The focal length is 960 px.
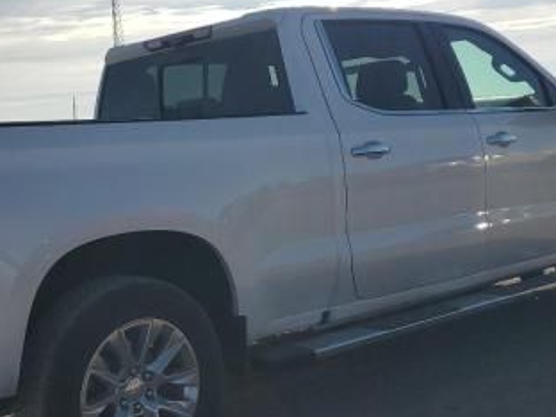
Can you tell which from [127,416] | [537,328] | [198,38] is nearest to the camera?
[127,416]

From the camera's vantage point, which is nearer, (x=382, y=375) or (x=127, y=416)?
(x=127, y=416)

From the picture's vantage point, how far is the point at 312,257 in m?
4.43

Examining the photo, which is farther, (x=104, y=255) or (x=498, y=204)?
(x=498, y=204)

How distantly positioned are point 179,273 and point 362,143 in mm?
1156

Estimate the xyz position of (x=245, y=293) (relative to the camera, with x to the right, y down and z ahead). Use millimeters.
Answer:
(-143, 367, 4161)

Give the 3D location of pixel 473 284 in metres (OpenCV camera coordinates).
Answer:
(1.09, 0.43, 5.48)

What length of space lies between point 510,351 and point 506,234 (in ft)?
2.40

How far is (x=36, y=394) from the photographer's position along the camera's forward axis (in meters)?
3.44

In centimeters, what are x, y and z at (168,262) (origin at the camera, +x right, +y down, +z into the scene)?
(-47, 23, 407)

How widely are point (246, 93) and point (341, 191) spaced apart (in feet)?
2.45

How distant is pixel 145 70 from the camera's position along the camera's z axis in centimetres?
556

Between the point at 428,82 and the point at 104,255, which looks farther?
the point at 428,82

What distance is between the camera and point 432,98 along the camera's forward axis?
5.39 m

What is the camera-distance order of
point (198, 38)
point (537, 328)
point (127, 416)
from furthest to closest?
point (537, 328)
point (198, 38)
point (127, 416)

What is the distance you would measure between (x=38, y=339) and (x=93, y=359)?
230mm

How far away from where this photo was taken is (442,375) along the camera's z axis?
540 centimetres

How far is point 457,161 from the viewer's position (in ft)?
17.1

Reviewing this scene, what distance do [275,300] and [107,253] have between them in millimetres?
876

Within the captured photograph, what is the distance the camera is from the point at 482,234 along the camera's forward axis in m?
5.44

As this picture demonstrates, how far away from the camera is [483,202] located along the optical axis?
5.43 m

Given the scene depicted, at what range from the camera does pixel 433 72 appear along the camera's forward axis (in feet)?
18.0

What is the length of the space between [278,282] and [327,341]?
38 cm
